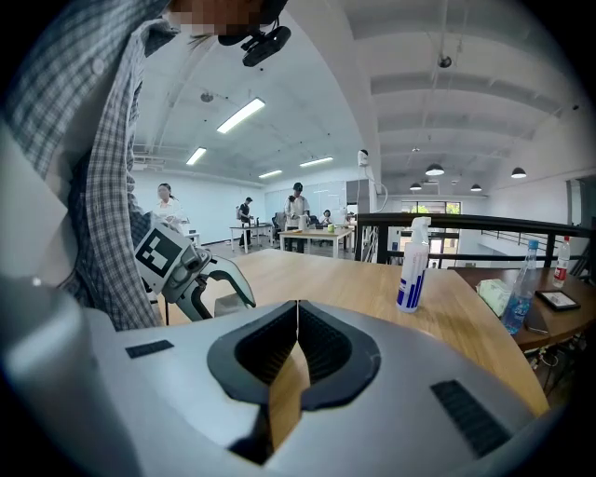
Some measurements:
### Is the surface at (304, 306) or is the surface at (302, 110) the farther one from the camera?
surface at (302, 110)

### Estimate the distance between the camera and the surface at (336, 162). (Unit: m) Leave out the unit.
4.76

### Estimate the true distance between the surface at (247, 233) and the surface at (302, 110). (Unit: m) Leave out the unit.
3.74

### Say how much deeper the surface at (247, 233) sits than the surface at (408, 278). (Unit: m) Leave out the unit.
4.00

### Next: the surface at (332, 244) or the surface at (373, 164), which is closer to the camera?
surface at (373, 164)

